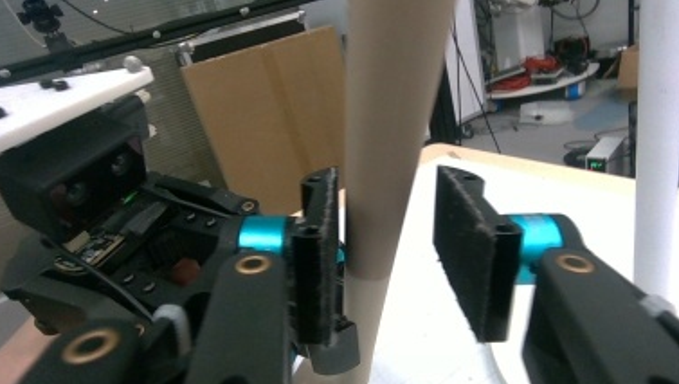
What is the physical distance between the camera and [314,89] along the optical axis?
196.0cm

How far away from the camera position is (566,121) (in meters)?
2.36

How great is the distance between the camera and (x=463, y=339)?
0.32 metres

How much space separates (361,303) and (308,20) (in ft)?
7.98

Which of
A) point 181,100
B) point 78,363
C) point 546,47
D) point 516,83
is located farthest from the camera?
point 546,47

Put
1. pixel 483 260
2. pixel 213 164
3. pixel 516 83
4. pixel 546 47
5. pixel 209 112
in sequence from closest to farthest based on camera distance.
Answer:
pixel 483 260 → pixel 209 112 → pixel 213 164 → pixel 516 83 → pixel 546 47

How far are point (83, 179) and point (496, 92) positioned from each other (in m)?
3.01

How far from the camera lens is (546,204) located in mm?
452

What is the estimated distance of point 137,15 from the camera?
2.09m

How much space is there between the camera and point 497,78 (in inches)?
112.02

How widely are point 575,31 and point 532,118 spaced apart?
1.19 metres

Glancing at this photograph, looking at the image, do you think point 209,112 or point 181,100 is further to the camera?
point 181,100

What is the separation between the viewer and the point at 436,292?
1.231 ft

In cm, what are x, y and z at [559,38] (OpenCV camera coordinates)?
(183.4, -127.7, 318.3)

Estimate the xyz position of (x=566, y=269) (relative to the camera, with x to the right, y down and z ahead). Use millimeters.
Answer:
(38, 13, 65)

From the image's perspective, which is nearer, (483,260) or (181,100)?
(483,260)

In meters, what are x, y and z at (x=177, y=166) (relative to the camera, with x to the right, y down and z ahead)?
(-0.996, -0.156, 2.425)

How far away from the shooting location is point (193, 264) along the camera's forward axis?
0.595 feet

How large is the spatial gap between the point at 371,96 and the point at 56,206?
128 millimetres

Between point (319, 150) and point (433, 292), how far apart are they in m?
1.71

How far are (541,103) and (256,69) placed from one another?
6.619 ft

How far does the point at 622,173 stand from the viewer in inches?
61.31

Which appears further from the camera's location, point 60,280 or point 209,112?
point 209,112
